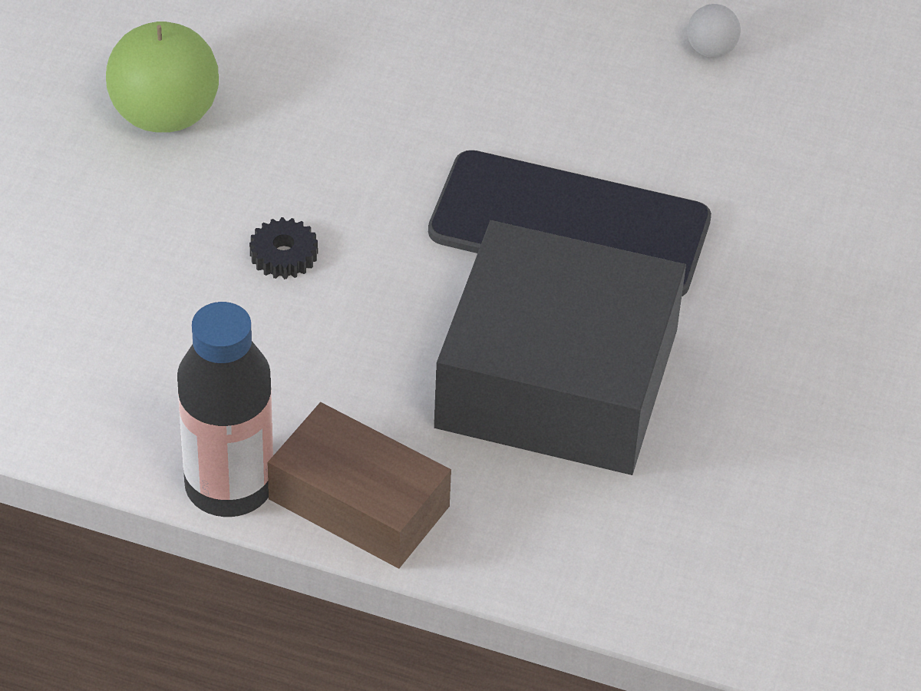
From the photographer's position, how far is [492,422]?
1.543 meters

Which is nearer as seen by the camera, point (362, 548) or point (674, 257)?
point (362, 548)

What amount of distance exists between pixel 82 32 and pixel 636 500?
48.4cm

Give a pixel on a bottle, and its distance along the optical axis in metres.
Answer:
[225,413], 1.452 metres

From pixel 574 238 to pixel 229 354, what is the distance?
290 mm

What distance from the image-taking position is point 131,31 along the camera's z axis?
66.09 inches

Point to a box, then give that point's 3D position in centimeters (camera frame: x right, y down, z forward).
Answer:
[559,347], at (5.3, 0.1, 152.7)

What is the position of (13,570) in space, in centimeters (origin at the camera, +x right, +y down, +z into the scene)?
(-40.3, 20.3, 256.6)

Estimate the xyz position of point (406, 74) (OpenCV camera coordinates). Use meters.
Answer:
(-0.033, -0.166, 1.743)

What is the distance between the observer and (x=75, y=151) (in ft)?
5.548

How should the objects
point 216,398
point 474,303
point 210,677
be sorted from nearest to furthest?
point 216,398 → point 474,303 → point 210,677

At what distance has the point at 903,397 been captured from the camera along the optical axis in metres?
1.587

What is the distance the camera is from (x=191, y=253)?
164.0 cm

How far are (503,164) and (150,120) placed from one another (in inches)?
8.24

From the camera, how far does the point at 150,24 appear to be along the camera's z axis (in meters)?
1.680

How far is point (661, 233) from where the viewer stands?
1.652 meters

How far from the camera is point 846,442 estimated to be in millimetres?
1564

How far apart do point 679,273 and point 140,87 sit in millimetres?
340

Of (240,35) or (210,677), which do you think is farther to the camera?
(210,677)
